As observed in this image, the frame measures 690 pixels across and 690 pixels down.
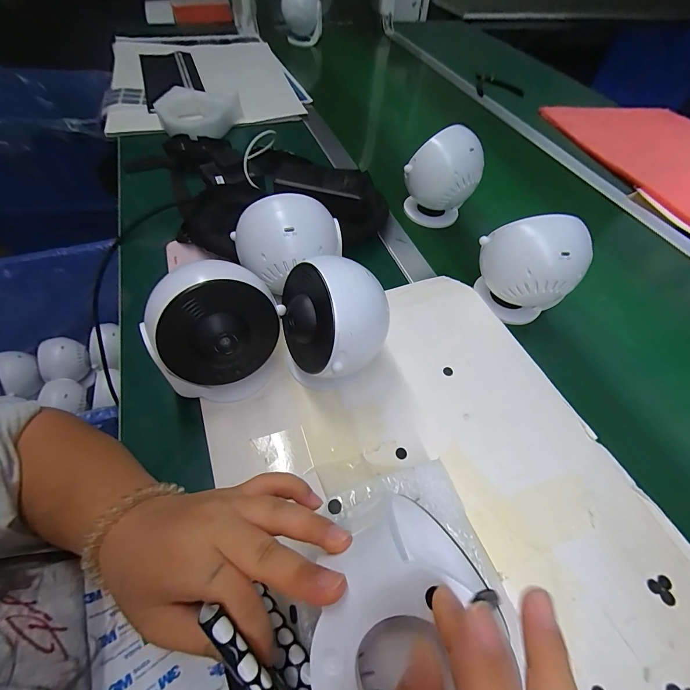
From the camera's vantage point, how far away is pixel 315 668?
14.9 centimetres

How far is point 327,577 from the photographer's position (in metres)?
0.153

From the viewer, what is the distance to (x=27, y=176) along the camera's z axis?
1.202 metres

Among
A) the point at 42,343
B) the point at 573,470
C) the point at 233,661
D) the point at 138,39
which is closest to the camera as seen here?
the point at 233,661

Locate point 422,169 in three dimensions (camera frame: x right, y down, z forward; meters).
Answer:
(0.106, -0.239, 0.463)

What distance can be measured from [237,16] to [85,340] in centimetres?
107.0

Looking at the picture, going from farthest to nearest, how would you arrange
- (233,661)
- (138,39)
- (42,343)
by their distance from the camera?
(138,39) → (42,343) → (233,661)

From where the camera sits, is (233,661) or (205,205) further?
(205,205)

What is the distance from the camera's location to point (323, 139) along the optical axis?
730 mm

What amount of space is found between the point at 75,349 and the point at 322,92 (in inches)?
38.95

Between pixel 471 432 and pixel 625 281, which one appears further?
pixel 625 281

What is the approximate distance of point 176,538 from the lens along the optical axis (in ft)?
0.564

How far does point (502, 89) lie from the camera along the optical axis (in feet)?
2.803

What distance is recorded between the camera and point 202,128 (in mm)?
598

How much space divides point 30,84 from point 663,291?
2.166 metres

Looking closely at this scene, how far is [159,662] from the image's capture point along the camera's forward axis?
0.224 m

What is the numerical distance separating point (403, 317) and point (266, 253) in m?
0.172

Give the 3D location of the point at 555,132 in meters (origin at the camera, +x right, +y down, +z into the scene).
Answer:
(0.490, -0.495, 0.791)

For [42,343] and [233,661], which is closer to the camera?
[233,661]

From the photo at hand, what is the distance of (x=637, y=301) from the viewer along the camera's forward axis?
1.011 meters

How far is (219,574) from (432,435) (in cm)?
22.0

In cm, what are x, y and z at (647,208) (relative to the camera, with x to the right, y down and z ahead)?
(53.7, -24.1, 60.2)

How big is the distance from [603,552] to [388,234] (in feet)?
1.362
